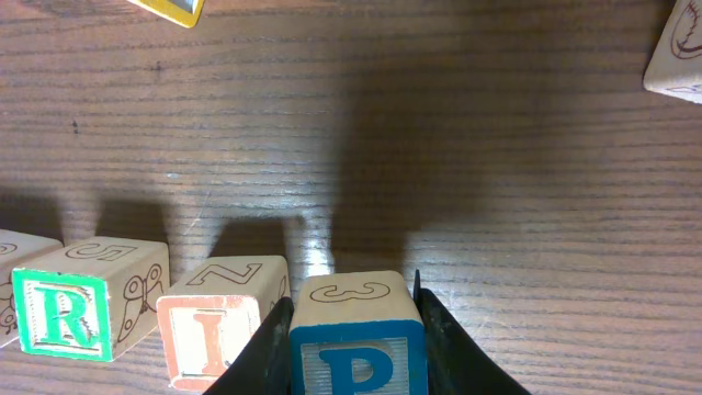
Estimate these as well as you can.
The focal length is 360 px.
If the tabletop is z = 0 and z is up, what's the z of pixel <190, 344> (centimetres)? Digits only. 3.0
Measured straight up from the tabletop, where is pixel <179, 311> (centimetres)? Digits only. 3.0
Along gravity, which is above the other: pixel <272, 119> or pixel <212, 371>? pixel <212, 371>
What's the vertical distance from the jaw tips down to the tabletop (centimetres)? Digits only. 2.9
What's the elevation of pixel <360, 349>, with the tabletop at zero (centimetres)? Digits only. 4.6
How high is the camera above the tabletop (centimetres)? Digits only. 11.5
